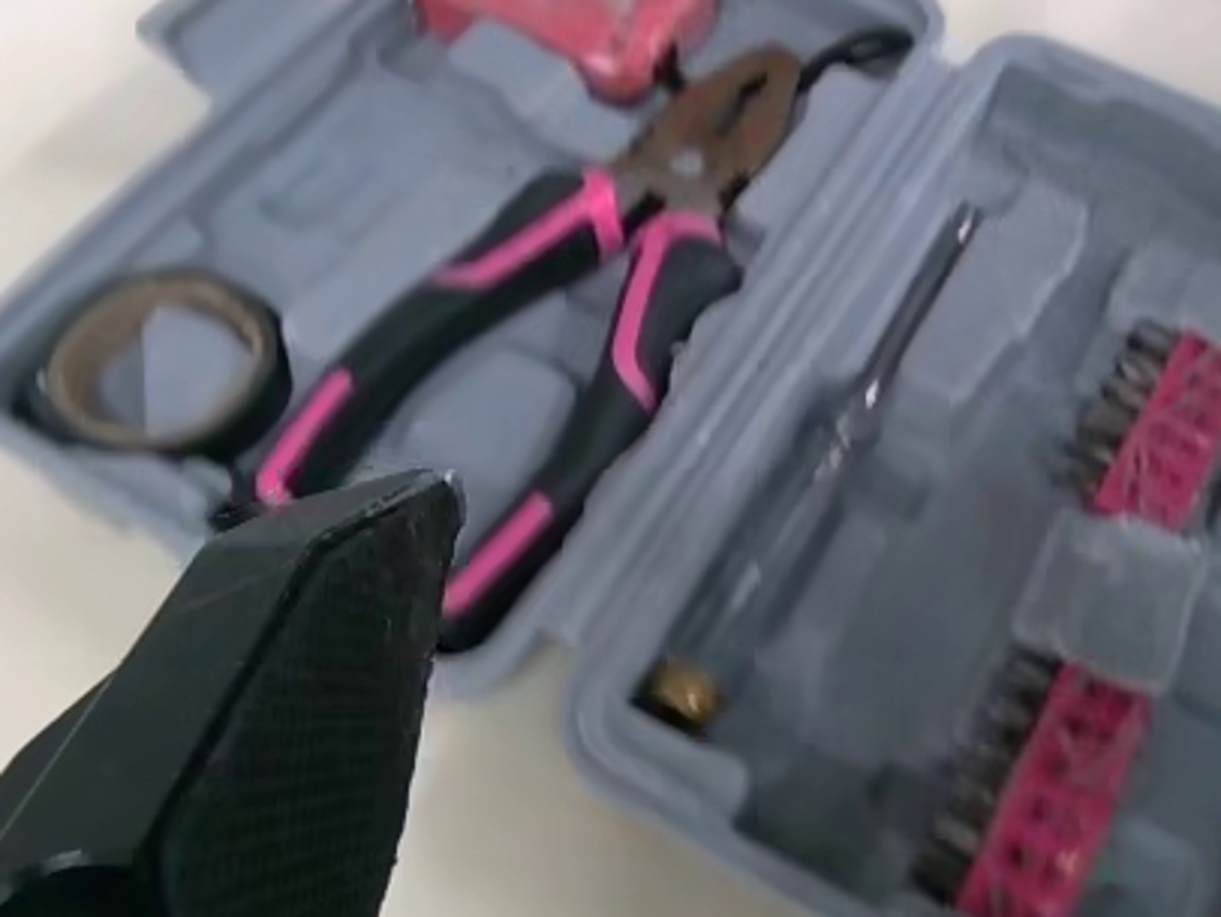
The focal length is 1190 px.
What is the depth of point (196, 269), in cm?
23.6
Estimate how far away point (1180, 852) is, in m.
0.197
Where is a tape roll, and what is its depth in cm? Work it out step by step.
Pixel: (67, 392)
Edge pixels: (51, 350), (290, 374)
Span in pixels = sqrt((290 - 51)^2 + (374 - 350)^2) = 240 px
True span: about 4.4 cm
Depth = focal length * true span / span in pixels = 1190 * 4.4 / 240 = 21.8 cm
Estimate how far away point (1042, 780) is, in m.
0.192
